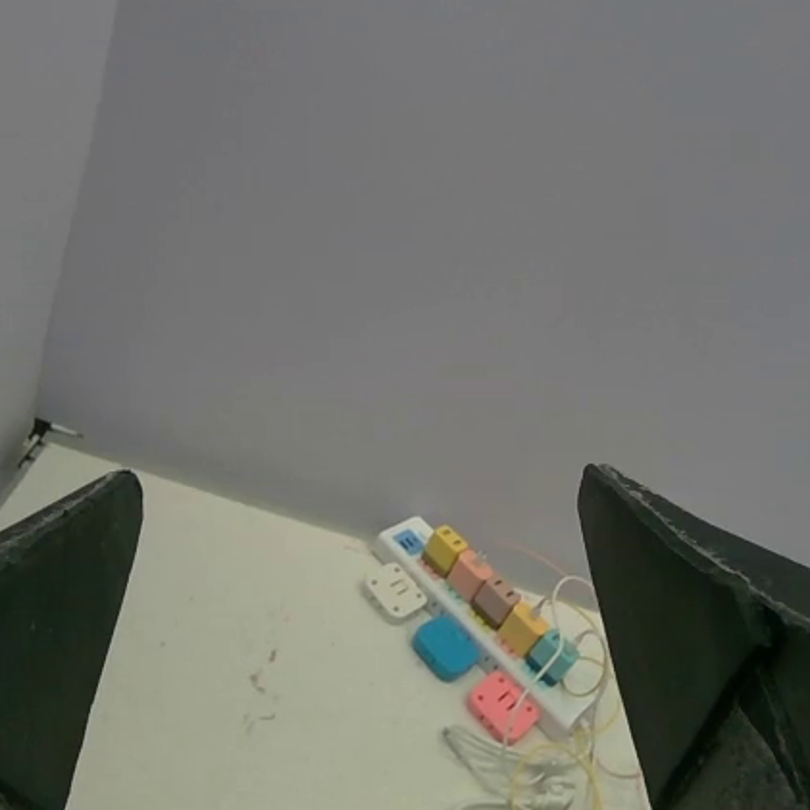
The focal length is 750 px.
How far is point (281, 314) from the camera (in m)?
0.833
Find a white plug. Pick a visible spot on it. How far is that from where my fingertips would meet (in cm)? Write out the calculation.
Where the fingertips would meet: at (361, 479), depth ≈ 14.8 cm
White plug: at (393, 589), depth ≈ 86.9 cm
Forward = object depth - fingertip depth = 86.9 - 14.8 = 72.1 cm
Right of the fingertips ≈ -0.3 cm
Down from the fingertips ≈ 24.8 cm
Distance = √(forward² + right² + down²) = √(72.1² + (-0.3)² + 24.8²) = 76.2 cm
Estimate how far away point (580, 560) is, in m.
0.994
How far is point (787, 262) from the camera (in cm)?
79.4
